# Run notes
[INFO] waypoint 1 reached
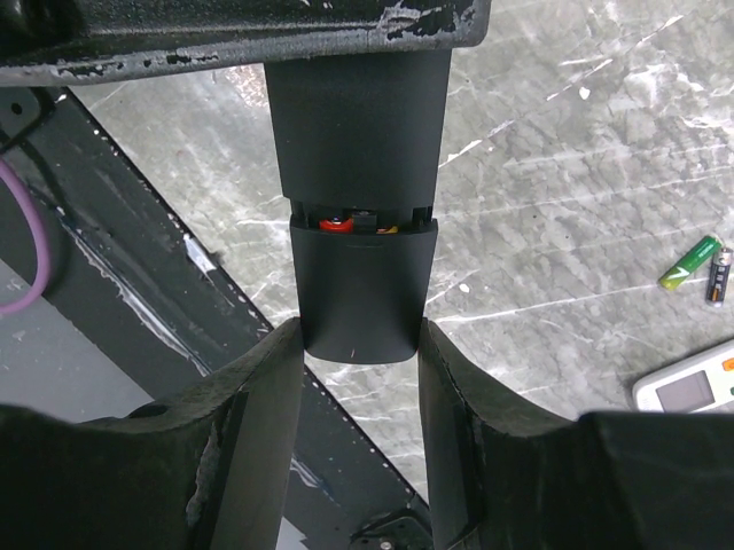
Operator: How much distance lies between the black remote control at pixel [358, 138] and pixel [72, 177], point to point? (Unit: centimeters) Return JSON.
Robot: {"value_cm": 26.8}
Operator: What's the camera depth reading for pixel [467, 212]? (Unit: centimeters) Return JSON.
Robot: {"value_cm": 29.5}
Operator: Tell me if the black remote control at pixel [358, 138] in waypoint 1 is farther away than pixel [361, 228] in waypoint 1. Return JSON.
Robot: {"value": false}
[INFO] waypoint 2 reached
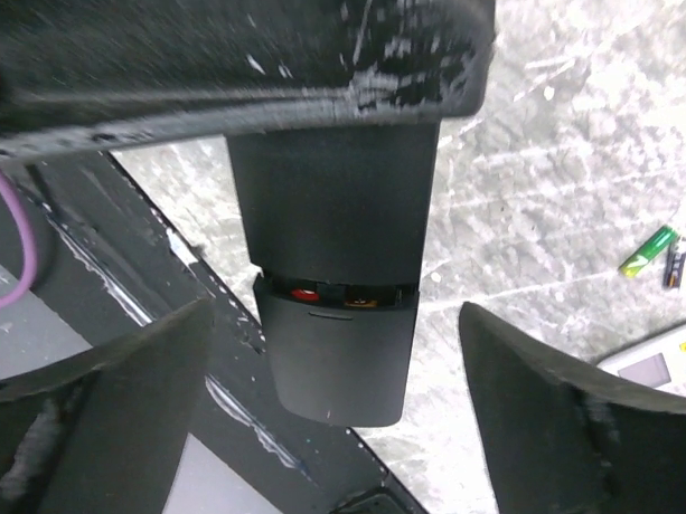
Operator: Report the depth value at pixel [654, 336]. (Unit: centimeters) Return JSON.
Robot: {"value_cm": 34.8}
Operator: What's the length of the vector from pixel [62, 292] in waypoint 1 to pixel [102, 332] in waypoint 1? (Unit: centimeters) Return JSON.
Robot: {"value_cm": 3.9}
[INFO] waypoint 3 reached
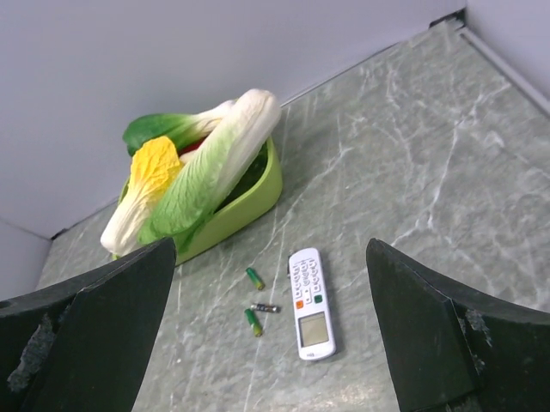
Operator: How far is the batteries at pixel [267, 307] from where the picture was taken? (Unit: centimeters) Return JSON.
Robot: {"value_cm": 47.3}
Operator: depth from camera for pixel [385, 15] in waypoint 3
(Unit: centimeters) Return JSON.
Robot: {"value_cm": 61.2}
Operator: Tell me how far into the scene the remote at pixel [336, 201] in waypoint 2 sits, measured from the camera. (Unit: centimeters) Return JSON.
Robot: {"value_cm": 8.2}
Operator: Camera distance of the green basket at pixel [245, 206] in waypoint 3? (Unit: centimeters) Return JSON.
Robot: {"value_cm": 52.7}
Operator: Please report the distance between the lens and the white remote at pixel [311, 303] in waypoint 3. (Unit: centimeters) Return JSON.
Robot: {"value_cm": 42.6}
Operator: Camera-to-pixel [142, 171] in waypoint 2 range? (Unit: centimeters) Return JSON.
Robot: {"value_cm": 29.1}
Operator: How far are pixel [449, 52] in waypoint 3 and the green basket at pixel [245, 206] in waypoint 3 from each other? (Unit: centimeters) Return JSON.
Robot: {"value_cm": 42.9}
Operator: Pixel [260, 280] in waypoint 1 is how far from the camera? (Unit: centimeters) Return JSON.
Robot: {"value_cm": 31.7}
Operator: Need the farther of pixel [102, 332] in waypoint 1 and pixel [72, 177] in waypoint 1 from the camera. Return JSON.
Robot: {"value": "pixel [102, 332] in waypoint 1"}
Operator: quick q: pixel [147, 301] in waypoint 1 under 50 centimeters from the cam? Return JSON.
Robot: {"value": true}
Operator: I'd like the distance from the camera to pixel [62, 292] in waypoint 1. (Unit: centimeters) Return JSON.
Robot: {"value_cm": 31.6}
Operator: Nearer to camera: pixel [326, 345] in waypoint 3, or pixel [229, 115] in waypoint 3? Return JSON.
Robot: {"value": "pixel [326, 345] in waypoint 3"}
